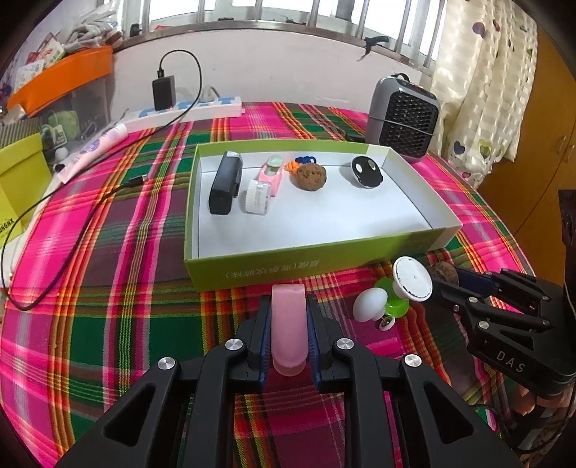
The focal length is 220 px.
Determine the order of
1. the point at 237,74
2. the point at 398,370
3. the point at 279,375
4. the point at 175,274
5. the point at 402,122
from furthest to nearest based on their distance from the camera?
the point at 237,74 → the point at 402,122 → the point at 175,274 → the point at 279,375 → the point at 398,370

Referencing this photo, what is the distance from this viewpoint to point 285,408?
0.098 m

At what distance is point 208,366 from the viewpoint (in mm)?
64

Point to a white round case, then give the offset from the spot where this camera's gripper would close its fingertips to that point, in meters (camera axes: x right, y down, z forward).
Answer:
[257, 197], offset (-0.023, -0.072, 0.041)

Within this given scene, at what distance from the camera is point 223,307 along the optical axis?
0.435 ft

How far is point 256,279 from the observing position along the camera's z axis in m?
0.138

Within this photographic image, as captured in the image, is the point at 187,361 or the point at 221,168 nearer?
the point at 187,361

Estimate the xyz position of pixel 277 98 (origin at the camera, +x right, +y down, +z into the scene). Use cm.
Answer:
(-2.8, -38.5, 48.9)

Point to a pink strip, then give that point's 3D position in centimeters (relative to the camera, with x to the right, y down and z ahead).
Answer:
[289, 324], at (0.1, 3.9, 10.3)

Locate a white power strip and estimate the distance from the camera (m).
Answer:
[194,112], 0.321 m

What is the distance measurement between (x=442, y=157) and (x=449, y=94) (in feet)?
0.812

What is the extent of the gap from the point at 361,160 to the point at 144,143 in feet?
1.047

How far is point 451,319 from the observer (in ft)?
0.466

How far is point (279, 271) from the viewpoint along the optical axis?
13.8 cm

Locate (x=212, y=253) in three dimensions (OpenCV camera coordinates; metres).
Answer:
(-0.055, 0.006, 0.156)

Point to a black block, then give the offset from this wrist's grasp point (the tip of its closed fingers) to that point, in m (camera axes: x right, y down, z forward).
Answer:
[225, 184], offset (-0.049, -0.083, 0.036)

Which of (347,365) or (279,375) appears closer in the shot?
(347,365)

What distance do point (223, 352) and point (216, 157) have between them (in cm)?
19.6

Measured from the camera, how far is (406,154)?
0.961 ft

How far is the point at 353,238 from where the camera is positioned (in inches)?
7.28

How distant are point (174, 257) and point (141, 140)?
271mm

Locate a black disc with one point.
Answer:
[365,173]

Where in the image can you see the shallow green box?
(306, 266)
